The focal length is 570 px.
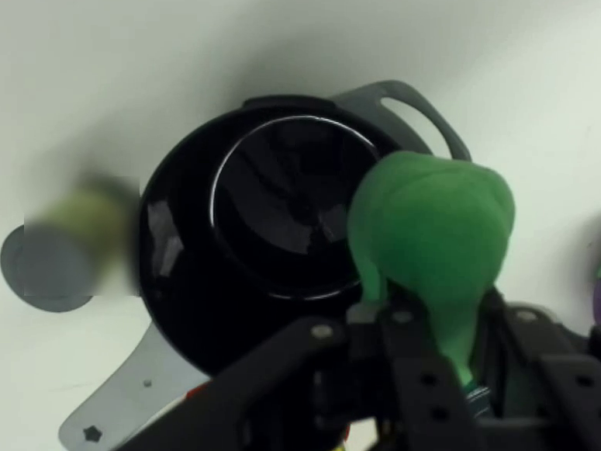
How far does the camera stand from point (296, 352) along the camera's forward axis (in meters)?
0.11

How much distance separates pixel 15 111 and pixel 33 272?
9.2 centimetres

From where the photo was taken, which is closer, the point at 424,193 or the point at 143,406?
the point at 424,193

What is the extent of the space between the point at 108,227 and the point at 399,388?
0.20 metres

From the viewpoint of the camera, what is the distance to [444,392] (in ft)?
0.31

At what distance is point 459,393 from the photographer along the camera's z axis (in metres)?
0.09

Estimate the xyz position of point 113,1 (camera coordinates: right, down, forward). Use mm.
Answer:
(-85, -103, 264)

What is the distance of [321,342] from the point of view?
0.380 ft

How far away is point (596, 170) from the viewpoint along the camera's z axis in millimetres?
266

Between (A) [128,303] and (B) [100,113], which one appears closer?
(B) [100,113]

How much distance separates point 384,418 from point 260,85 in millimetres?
194

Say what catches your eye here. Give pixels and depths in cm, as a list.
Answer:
- black pot (281, 226): 28.7 cm
- green toy (433, 226): 14.7 cm

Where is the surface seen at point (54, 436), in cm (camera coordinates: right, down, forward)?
(-15.8, 13.6, 37.4)

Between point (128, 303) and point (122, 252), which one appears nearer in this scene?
point (122, 252)

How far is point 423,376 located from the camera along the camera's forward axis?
0.10m

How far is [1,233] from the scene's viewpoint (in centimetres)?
32.0

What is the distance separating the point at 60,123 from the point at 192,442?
24.1cm

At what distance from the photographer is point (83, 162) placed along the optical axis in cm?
29.7
